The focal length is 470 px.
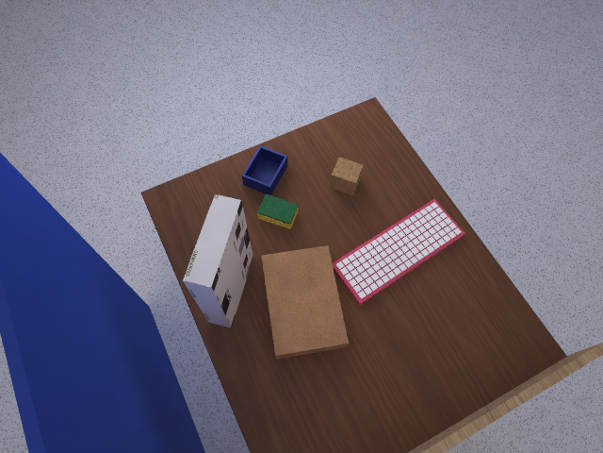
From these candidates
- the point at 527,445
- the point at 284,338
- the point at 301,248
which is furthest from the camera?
the point at 527,445

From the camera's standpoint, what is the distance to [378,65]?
268.3cm

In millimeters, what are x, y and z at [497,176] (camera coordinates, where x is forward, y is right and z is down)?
(2368, 987, -248)

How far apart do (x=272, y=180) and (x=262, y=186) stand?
33 mm

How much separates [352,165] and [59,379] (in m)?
0.862

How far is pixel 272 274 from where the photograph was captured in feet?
3.893

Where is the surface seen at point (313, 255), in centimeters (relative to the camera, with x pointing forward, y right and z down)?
(121.1, 3.0, 7.4)

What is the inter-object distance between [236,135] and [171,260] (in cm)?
133.4

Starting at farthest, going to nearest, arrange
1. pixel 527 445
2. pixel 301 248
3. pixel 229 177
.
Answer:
pixel 527 445 > pixel 229 177 > pixel 301 248

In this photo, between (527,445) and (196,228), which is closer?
(196,228)

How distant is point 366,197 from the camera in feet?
4.388

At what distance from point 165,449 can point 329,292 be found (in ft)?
2.004

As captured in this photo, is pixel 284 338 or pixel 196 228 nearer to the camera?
pixel 284 338

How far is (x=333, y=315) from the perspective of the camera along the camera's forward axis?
1142 mm

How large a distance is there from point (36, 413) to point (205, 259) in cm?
37.2

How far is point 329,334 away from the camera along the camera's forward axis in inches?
44.18

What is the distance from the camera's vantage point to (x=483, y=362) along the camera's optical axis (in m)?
1.142

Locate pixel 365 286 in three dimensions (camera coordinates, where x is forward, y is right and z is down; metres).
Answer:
(1.204, 0.162, 0.153)

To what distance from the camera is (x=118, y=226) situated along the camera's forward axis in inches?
87.32

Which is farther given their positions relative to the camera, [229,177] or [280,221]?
[229,177]

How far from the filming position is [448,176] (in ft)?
7.762

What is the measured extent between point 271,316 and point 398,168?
0.579 m

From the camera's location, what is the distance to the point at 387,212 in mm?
1317
